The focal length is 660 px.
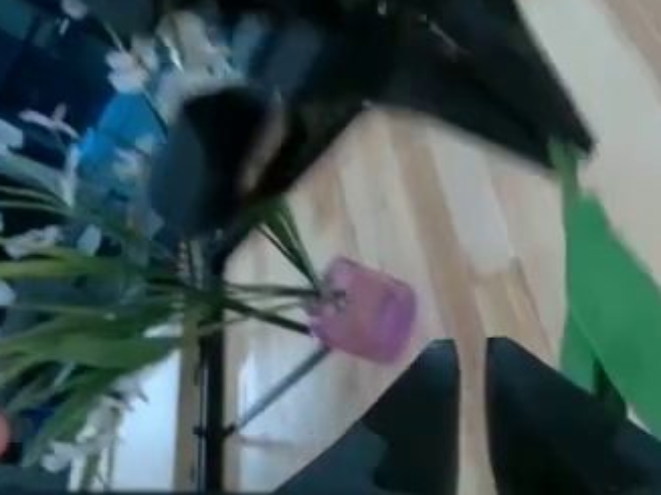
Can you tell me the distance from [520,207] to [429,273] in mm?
96

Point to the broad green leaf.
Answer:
[635,360]

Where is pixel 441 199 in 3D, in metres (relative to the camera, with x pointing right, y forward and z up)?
(0.094, 0.543, 0.041)

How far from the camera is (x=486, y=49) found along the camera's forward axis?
0.546ft

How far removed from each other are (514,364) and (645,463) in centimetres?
3.0

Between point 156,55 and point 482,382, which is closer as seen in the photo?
point 482,382

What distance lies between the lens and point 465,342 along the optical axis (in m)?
0.461

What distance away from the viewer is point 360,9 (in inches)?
6.63

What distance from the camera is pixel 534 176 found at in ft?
1.511

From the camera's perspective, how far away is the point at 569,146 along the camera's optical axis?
169 mm

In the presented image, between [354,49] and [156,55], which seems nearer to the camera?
[354,49]

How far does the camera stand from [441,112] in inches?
6.95

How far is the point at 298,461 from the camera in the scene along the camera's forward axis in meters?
0.579

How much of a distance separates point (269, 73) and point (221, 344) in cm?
63.3

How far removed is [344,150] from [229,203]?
1.689 feet

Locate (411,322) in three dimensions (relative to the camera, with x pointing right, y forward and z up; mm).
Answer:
(65, 515, -59)

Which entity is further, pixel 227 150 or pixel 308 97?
pixel 227 150

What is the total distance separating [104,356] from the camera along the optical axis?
404mm
